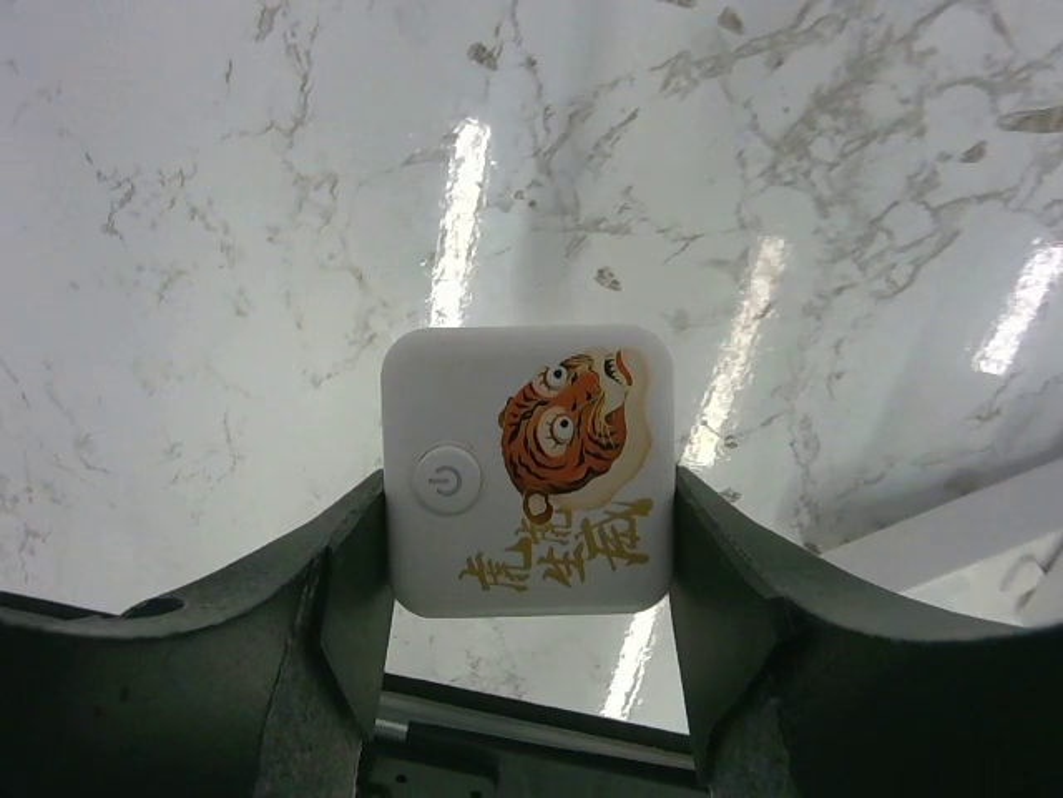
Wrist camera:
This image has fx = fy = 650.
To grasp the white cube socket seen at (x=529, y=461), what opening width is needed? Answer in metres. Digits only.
0.057
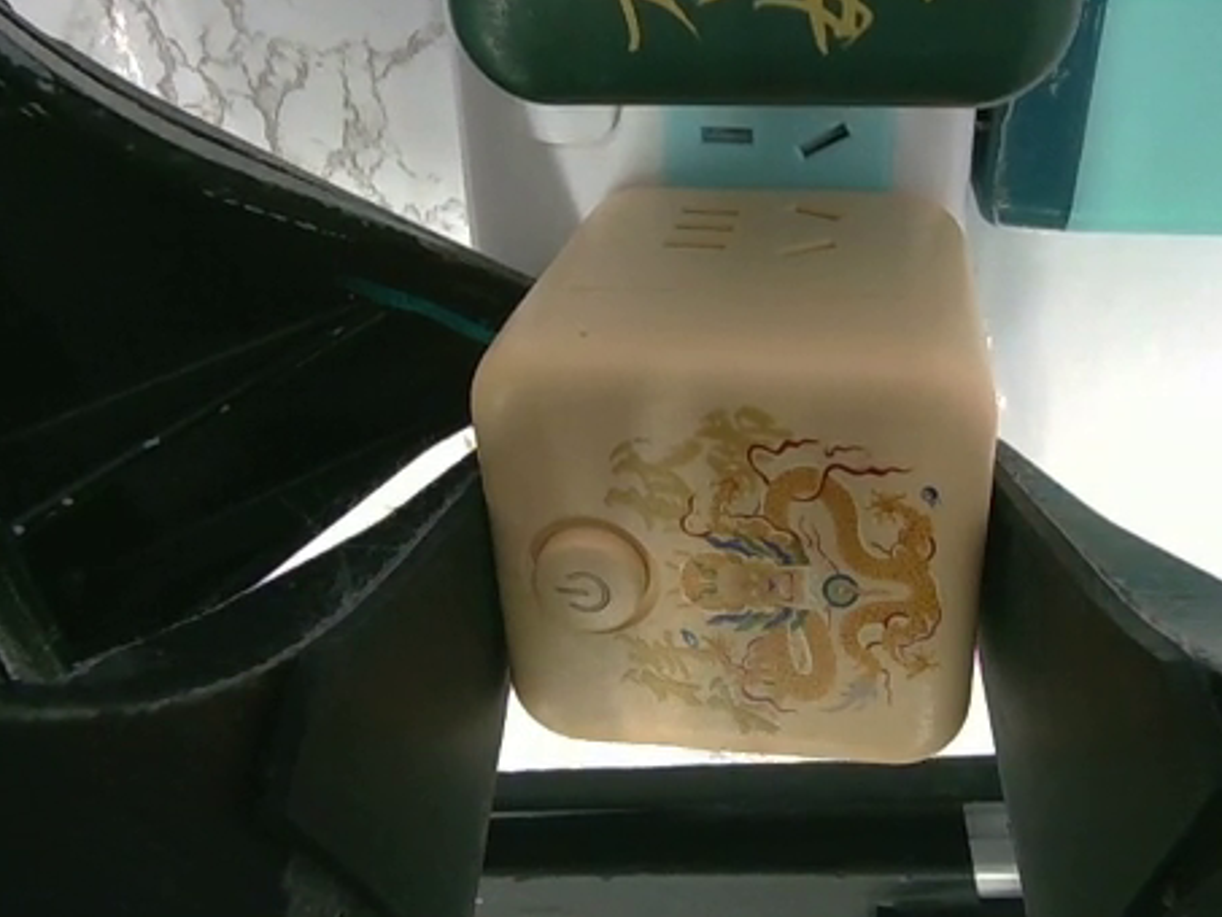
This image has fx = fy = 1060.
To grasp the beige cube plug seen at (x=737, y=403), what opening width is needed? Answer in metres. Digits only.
0.054
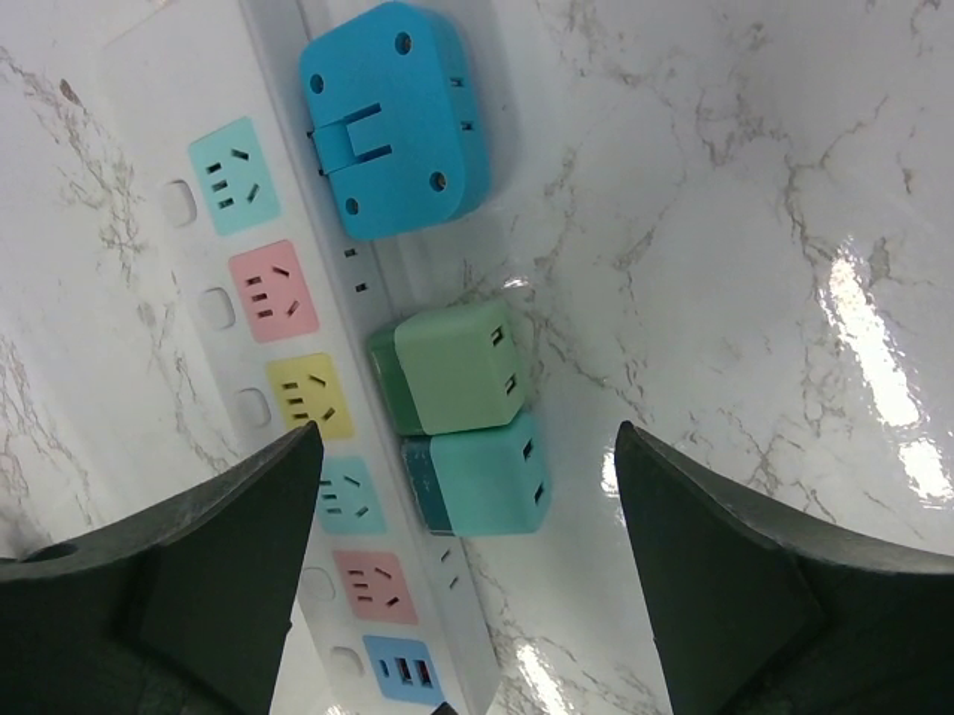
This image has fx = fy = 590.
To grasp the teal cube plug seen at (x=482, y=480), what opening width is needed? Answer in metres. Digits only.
0.048
